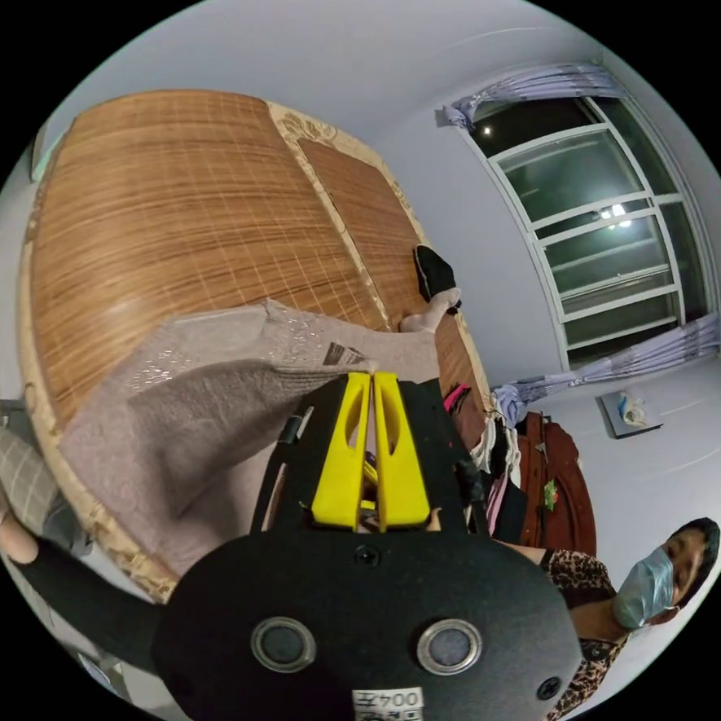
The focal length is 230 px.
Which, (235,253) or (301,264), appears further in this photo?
(301,264)

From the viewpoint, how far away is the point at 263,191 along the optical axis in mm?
519

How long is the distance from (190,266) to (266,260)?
0.594 ft

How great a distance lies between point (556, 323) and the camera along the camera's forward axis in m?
1.721

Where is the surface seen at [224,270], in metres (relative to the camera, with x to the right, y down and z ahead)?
(-0.279, -0.189, 0.409)

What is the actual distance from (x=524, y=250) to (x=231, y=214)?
2.184 meters

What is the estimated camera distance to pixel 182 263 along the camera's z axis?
34.3cm

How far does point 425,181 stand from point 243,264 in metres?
2.019

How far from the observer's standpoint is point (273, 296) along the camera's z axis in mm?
485

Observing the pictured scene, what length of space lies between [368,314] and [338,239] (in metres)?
0.276

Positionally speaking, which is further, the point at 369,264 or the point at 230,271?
the point at 369,264

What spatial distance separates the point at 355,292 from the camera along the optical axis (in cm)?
69.8

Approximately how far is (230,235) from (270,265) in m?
0.118

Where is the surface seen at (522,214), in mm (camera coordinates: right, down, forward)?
(1441, -1353, 1529)

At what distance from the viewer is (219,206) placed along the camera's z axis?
417 millimetres

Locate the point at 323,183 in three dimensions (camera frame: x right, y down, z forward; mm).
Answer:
(-142, -675, 729)

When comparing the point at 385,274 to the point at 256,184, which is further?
the point at 385,274

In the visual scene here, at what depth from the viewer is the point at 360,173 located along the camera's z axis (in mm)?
987

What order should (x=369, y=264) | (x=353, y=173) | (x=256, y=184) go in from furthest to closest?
(x=353, y=173) > (x=369, y=264) > (x=256, y=184)

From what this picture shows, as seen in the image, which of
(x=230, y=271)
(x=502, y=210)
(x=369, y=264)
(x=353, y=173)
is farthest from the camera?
(x=502, y=210)

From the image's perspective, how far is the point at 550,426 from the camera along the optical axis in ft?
4.989

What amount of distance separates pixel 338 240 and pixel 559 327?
87.80 inches

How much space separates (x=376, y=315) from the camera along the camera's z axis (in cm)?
75.0
